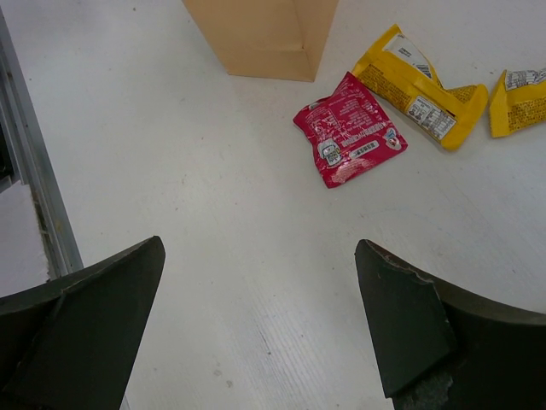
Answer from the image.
spatial distance the paper bag at (264, 34) to the pink packet at (350, 128) (cm) = 13
camera range to the pink packet at (350, 128) (cm) = 34
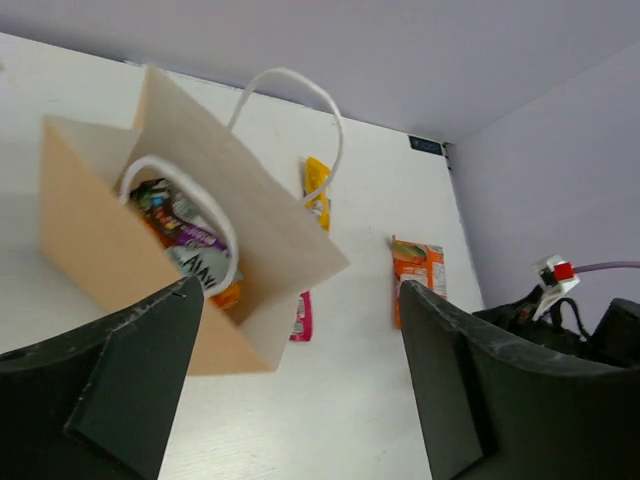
spatial distance the spot at (355, 305) to the spot at (519, 308) (cm) = 25
camera range to the paper bag at (96, 245) (cm) = 30
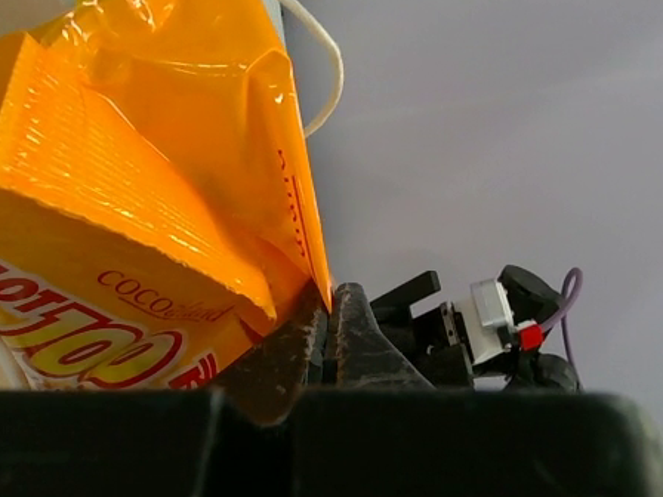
spatial distance the spot at (459, 136) to the packet at (120, 225) (cm) = 81
camera range to the spot at (619, 157) (cm) = 77
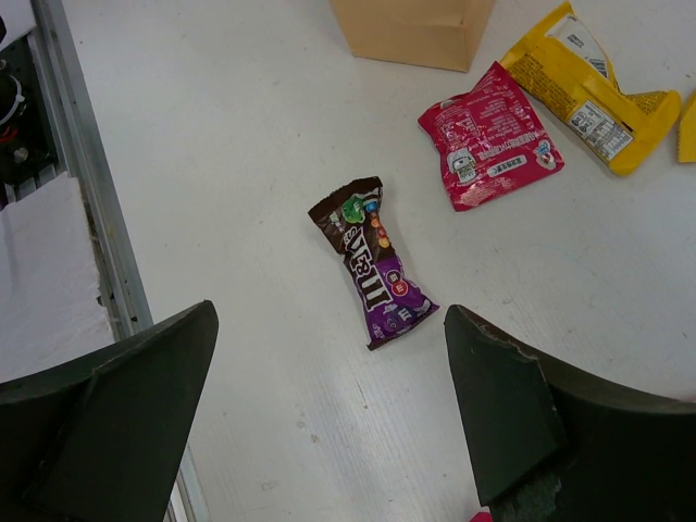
spatial distance the spot at (194, 182) to the pink packet at (489, 150) (cm) = 28
camera range to the pink packet at (489, 150) (cm) = 33
